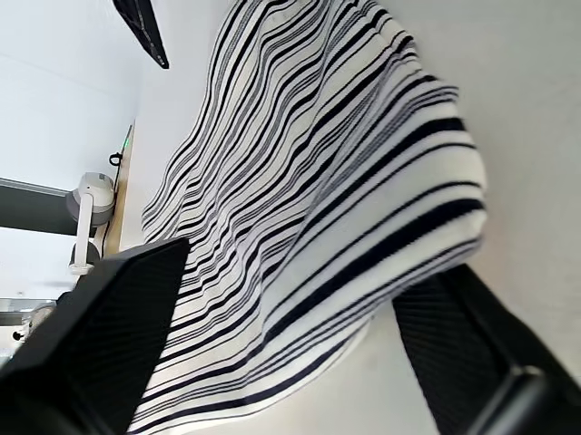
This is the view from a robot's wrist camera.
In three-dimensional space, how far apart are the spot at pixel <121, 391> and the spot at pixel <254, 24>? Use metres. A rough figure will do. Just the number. 0.23
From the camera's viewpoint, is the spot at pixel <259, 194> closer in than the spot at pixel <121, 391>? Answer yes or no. no
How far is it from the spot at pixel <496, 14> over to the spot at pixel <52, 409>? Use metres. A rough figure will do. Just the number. 0.15
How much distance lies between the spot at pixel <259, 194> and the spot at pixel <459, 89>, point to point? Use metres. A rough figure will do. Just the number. 0.11
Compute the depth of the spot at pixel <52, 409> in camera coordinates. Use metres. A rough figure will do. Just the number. 0.05
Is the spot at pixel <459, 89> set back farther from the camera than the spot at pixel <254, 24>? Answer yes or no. no
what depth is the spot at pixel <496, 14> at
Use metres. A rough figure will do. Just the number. 0.09
